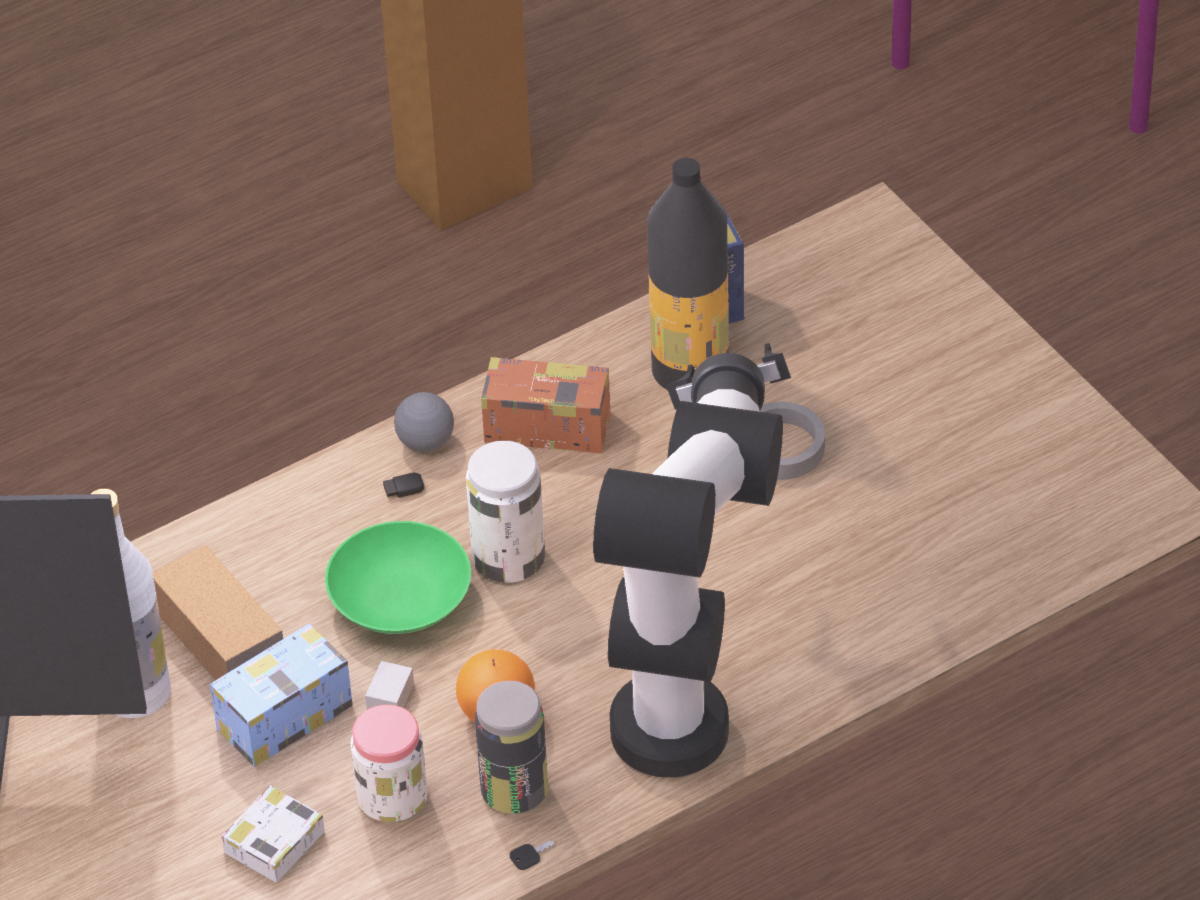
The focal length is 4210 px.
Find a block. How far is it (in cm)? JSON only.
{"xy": [390, 685], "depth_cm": 443.1}
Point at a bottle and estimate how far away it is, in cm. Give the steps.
Location: (687, 275)
Edge pixels: (649, 274), (727, 272)
Size in the image = sqrt((727 - 649)**2 + (274 - 272)**2) = 78 px
Physical size ~ 8.6 cm
Depth = focal length * physical size / size in the image = 4210 * 8.6 / 78 = 464.2 cm
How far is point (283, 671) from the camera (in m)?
4.386
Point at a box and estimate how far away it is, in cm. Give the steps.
Location: (273, 833)
Edge pixels: (245, 863), (301, 803)
Size in the image = sqrt((301 - 245)**2 + (863 - 803)**2) = 82 px
Physical size ~ 8.6 cm
Depth = focal length * physical size / size in the image = 4210 * 8.6 / 82 = 441.5 cm
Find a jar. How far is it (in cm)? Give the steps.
Location: (511, 747)
Edge pixels: (477, 749), (545, 744)
Size in the image = sqrt((545 - 477)**2 + (749 - 744)**2) = 68 px
Physical size ~ 6.9 cm
Depth = focal length * physical size / size in the image = 4210 * 6.9 / 68 = 427.2 cm
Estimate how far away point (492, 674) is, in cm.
437.4
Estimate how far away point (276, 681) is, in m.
4.377
